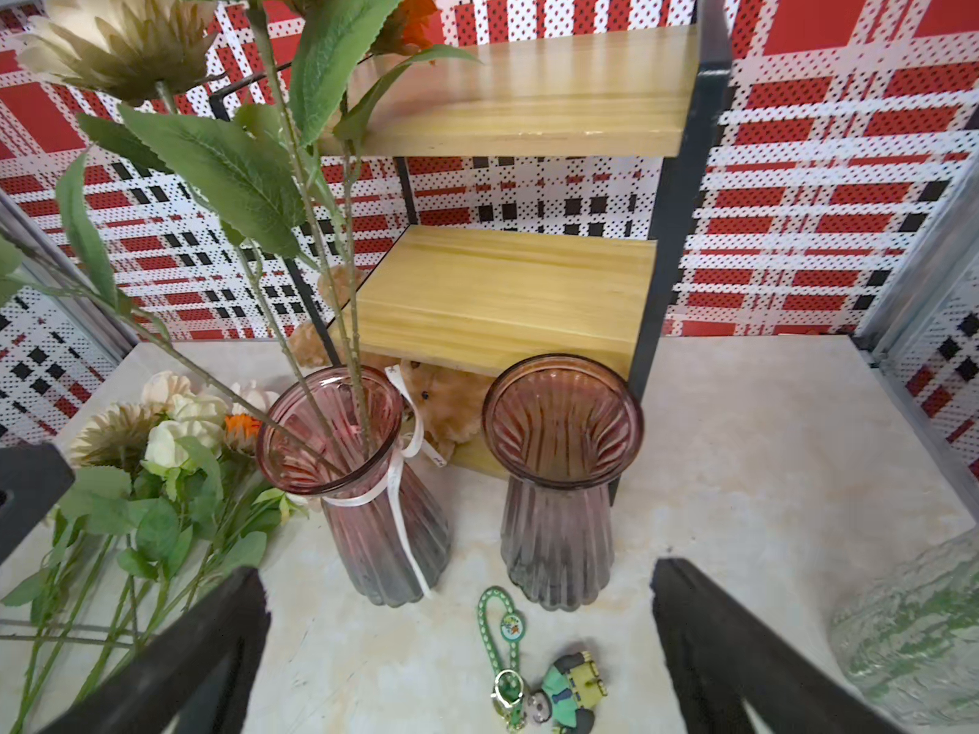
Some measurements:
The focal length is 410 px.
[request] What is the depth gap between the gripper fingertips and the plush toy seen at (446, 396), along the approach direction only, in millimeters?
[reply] About 307 millimeters.
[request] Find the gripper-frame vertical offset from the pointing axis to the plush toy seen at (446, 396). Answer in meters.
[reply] For the arm to point straight at the plush toy seen at (446, 396), its up/down shift in gripper coordinates is 0.135 meters down.
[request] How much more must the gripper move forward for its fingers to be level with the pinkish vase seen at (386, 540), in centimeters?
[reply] Roughly 16.6 centimeters ahead of the tips.
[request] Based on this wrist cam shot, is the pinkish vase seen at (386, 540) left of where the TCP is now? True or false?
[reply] true
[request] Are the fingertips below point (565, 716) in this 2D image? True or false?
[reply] False.
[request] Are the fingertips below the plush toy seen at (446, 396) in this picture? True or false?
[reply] True.
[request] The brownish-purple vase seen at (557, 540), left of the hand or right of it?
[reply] Right, no doubt.
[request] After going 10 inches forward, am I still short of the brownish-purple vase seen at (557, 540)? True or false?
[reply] false
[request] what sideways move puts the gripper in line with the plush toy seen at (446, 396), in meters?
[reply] Just about 0.014 meters to the left.
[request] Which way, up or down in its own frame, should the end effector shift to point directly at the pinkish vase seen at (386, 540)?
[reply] For pointing at the pinkish vase seen at (386, 540), the required vertical shift in gripper coordinates is down.
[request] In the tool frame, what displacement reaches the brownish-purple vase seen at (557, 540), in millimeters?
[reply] Go 72 millimeters to the right, 156 millimeters down and 152 millimeters forward.
